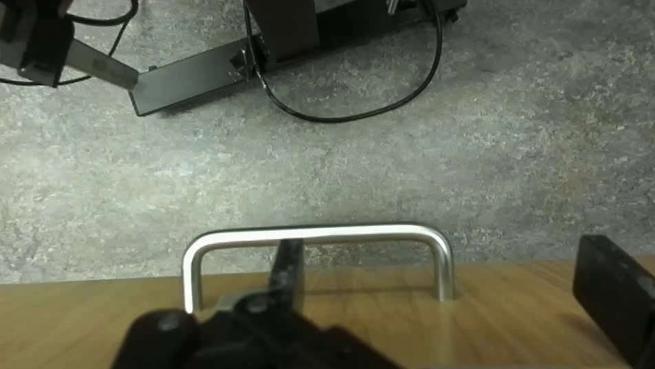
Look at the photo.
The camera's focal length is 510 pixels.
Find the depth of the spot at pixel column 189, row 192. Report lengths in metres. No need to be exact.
roughly 0.99 m
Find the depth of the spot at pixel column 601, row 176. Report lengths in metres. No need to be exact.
roughly 0.93 m
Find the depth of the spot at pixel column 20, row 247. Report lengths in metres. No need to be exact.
roughly 1.01 m
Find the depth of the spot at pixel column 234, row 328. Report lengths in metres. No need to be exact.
roughly 0.11 m
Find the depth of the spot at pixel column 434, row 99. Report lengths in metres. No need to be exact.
roughly 0.94 m
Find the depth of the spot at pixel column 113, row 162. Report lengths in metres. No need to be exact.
roughly 0.99 m
